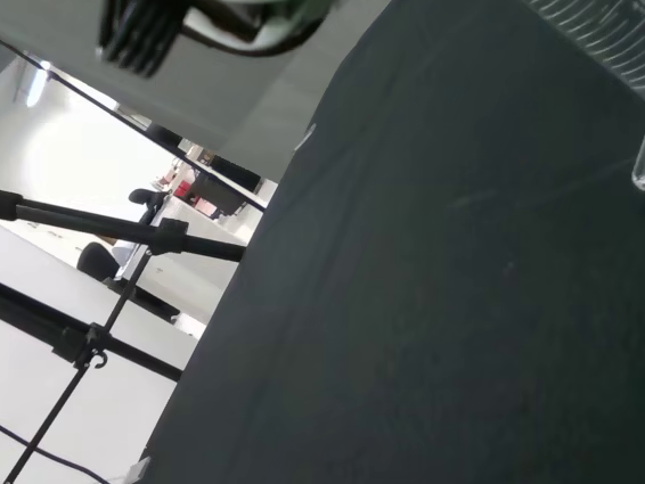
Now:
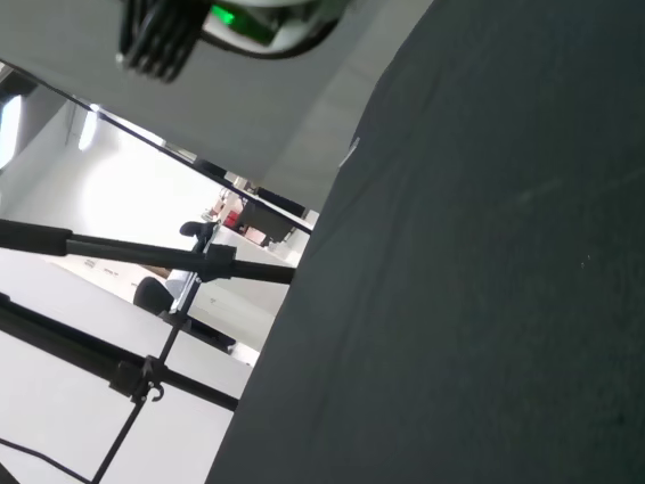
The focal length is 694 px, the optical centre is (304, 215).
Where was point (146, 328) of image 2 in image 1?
[92, 295]
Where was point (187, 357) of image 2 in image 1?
[132, 325]
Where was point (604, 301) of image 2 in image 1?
[524, 305]
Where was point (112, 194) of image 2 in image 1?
[60, 155]
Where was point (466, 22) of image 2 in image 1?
[426, 21]
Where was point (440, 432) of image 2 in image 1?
[373, 413]
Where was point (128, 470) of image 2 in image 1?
[64, 435]
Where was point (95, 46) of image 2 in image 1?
[52, 4]
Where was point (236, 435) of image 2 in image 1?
[180, 406]
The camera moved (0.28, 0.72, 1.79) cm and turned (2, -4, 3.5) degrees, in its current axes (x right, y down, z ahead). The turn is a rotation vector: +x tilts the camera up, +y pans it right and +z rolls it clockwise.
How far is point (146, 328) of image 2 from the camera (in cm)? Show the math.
Same point in image 1: (92, 295)
Lens distortion: small
Without the rotation = (92, 295) rotated by (-2, 4, -3.5) degrees = (149, 329)
Disparity in x = 149 − 146 = 3 px, too small to triangulate
Estimated depth ≈ 259.0 cm
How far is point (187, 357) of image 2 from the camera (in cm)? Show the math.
Same point in image 1: (132, 325)
Lens distortion: small
Without the rotation = (132, 325) rotated by (-2, 4, -3.5) degrees = (189, 357)
Disparity in x = 189 − 187 = 2 px, too small to triangulate
Estimated depth ≈ 258.1 cm
